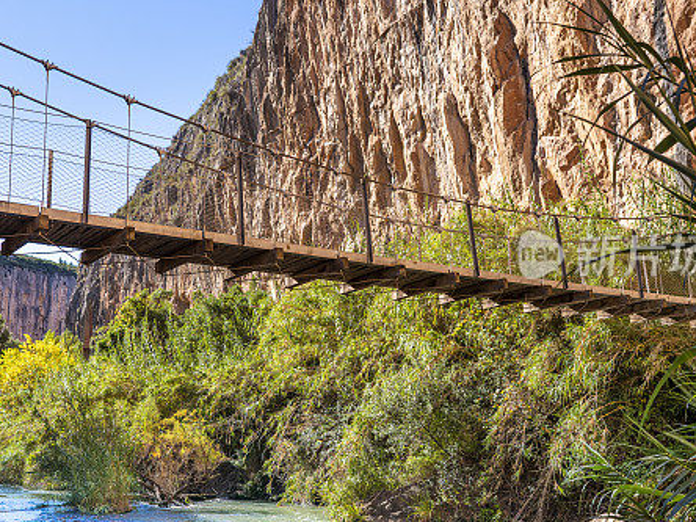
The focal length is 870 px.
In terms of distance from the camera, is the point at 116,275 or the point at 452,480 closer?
the point at 452,480

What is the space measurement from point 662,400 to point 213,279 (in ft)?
74.1

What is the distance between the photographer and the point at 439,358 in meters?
12.0

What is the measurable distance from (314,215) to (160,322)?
7.17m

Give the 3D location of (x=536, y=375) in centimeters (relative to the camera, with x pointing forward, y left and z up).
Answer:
(1079, -223, -137)

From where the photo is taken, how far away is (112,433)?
12.7 metres

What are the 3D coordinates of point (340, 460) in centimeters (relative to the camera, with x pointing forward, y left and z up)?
(1135, 10, -257)

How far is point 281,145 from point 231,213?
5509mm

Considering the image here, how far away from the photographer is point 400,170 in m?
21.1

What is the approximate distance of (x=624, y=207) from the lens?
42.1 ft

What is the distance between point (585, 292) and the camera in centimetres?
872

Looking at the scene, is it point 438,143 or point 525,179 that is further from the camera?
point 438,143

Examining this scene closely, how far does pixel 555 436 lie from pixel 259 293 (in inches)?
536

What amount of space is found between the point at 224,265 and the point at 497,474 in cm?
484

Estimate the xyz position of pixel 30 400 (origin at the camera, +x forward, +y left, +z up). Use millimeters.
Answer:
(15699, 5909, -2612)

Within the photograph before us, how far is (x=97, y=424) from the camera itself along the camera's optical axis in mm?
12622

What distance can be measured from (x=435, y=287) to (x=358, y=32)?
15.9m

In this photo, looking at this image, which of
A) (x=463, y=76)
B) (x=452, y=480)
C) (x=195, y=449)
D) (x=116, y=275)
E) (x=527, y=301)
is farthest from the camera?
(x=116, y=275)

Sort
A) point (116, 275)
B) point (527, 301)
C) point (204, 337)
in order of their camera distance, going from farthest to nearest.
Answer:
point (116, 275)
point (204, 337)
point (527, 301)

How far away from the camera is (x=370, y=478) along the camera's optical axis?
11169 mm

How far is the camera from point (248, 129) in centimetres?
3200

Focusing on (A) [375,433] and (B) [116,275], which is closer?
(A) [375,433]

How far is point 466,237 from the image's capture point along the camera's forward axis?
13379 millimetres
